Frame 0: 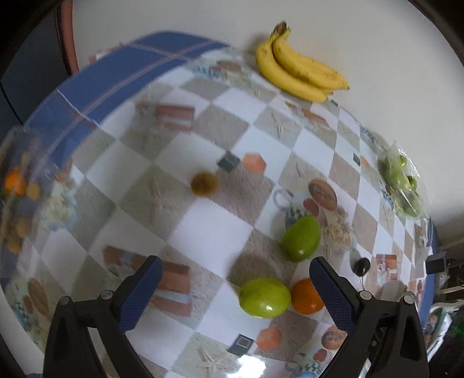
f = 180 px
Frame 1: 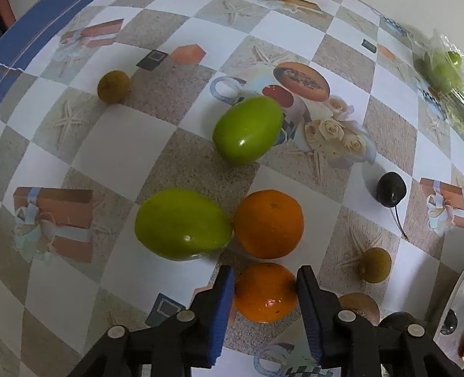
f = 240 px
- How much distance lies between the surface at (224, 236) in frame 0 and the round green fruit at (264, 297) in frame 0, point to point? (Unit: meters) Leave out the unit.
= 0.073
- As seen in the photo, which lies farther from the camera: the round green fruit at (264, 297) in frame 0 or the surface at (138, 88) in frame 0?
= surface at (138, 88) in frame 0
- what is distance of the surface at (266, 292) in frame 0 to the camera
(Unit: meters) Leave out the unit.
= 0.138
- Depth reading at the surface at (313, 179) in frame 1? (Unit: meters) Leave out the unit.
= 0.165
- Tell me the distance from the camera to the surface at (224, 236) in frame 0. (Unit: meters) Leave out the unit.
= 0.178
